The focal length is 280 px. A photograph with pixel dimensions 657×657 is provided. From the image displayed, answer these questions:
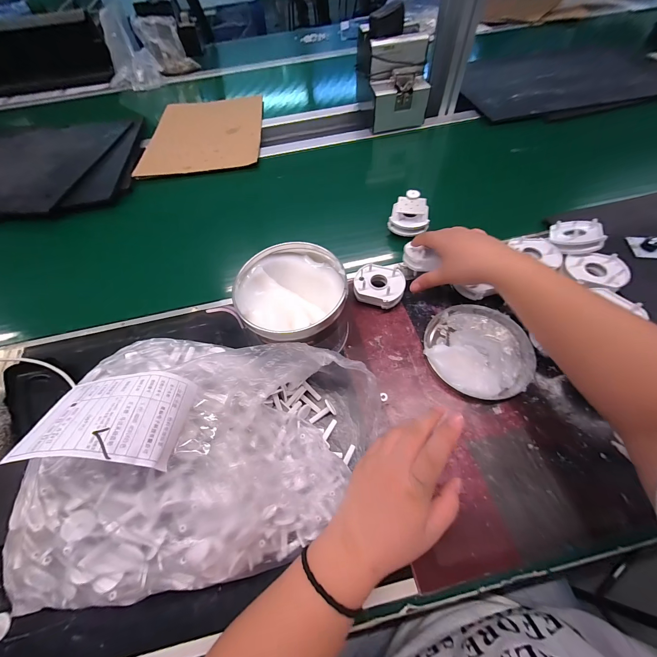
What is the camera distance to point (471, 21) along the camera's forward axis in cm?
56.6

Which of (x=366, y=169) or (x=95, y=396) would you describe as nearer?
(x=95, y=396)

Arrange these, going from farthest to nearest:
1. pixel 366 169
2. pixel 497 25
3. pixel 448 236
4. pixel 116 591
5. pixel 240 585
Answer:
pixel 497 25 > pixel 366 169 > pixel 448 236 > pixel 240 585 > pixel 116 591

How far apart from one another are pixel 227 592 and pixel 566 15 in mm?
1833

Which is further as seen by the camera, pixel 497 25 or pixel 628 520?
pixel 497 25

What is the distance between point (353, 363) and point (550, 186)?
31.08 inches

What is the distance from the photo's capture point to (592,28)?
1241 millimetres

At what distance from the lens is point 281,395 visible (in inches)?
13.01

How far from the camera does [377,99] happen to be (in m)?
0.61

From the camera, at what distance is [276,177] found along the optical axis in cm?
67.8

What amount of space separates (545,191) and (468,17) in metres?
0.42

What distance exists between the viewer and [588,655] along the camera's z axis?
0.19 meters

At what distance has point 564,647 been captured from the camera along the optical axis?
199 mm

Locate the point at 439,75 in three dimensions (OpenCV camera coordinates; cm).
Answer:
(26.2, -59.7, 65.9)

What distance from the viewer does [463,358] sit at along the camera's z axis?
0.33 meters

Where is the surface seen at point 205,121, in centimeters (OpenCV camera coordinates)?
(-32.6, -54.7, 73.7)

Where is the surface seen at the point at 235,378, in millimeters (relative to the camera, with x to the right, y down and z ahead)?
(-88, 47, 266)

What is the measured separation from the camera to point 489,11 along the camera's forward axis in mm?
1250

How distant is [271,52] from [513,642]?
1.80 metres

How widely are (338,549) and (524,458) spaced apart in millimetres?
220

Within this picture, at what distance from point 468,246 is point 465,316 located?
106mm

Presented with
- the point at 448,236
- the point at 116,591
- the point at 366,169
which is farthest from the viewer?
the point at 366,169

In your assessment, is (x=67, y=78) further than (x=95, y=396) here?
Yes
